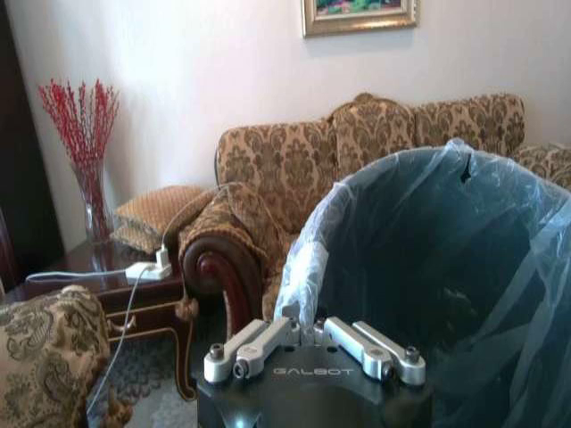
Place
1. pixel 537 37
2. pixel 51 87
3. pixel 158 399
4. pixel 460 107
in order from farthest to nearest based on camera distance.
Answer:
pixel 537 37 → pixel 460 107 → pixel 51 87 → pixel 158 399

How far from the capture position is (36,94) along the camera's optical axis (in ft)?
6.10

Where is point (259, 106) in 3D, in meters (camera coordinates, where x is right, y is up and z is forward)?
(-0.208, 0.573, 2.026)

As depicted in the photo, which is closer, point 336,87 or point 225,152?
point 225,152

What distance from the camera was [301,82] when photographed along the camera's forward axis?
2036 mm

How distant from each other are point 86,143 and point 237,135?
3.105 ft

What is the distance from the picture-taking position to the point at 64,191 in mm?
1972

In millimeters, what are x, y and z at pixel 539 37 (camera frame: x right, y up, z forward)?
(1870, 999, 2152)

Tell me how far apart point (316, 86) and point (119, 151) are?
1400 millimetres

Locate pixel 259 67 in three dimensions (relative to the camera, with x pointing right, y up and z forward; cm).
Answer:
(-20.4, 76.6, 199.1)

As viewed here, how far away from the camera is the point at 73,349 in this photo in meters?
0.71

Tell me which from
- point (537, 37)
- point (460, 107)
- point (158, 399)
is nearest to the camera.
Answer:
point (158, 399)

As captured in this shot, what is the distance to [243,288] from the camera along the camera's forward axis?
1260 mm

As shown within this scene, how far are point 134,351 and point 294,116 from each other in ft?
4.99

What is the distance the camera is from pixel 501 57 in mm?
2151

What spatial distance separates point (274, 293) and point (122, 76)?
153.7 centimetres

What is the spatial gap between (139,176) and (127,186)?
0.10m

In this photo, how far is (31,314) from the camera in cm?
73.5

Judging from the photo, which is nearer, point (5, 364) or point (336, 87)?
point (5, 364)

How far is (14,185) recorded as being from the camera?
1674 millimetres

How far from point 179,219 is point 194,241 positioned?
0.41 meters

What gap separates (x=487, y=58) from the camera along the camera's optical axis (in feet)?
7.03
